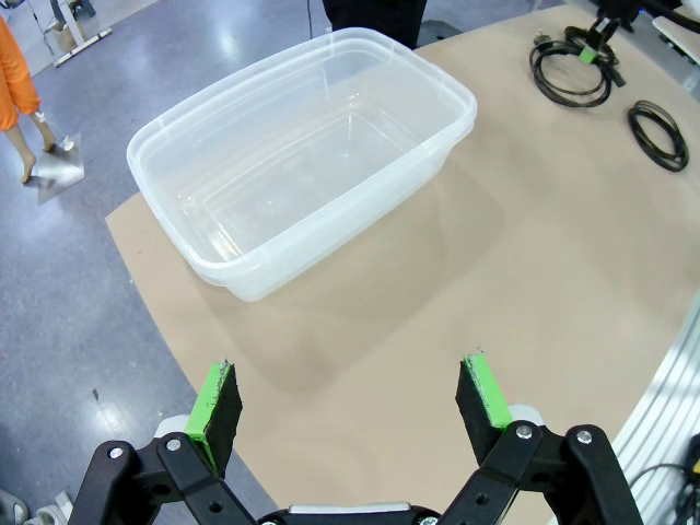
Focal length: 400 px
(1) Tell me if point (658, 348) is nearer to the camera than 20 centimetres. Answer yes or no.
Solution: no
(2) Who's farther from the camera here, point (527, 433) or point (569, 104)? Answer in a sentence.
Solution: Between point (527, 433) and point (569, 104), the object deeper in the scene is point (569, 104).
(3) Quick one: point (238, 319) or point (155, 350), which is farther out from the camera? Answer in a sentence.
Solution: Of the pair point (155, 350) and point (238, 319), the one farther out is point (155, 350).
